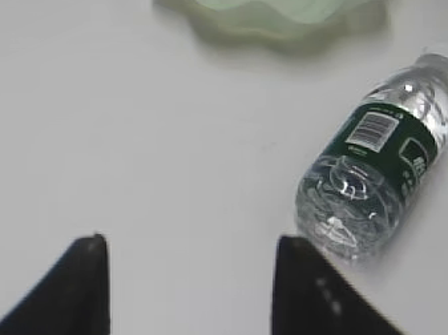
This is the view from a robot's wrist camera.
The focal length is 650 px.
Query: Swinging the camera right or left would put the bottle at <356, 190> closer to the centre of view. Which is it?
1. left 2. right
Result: 2.
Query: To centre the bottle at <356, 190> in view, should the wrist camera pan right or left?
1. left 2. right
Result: 2.
